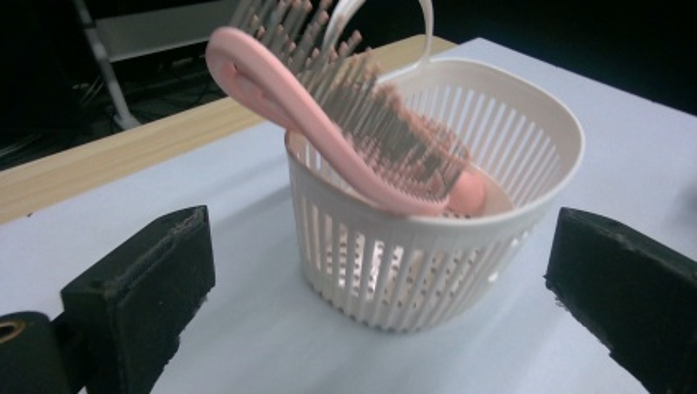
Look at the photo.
**Question:** Between the point at [304, 332] and the point at [147, 25], what's closest to the camera? Use a full sentence.
**Answer:** Checking the point at [304, 332] against the point at [147, 25], the one with less depth is the point at [304, 332].

**Question:** Would you say the point at [516, 225] or the point at [138, 73] is farther from the camera? Use a full sentence.
**Answer:** Ranking the point at [516, 225] and the point at [138, 73] by depth, the farther comes out as the point at [138, 73].

**Question:** So is the point at [170, 110] further from the camera than 1.2 m, would you say? Write 1 for yes and 0 for no.
**Answer:** 1

**Question:** What's the distance to the point at [347, 322] from the camera position? Use a full sentence.
**Answer:** In camera coordinates, the point at [347, 322] has a depth of 0.206 m.

**Question:** Where along the depth axis is the point at [222, 260], counting from the camera? Use a full sentence.
**Answer:** The point at [222, 260] appears at a camera distance of 0.230 m.

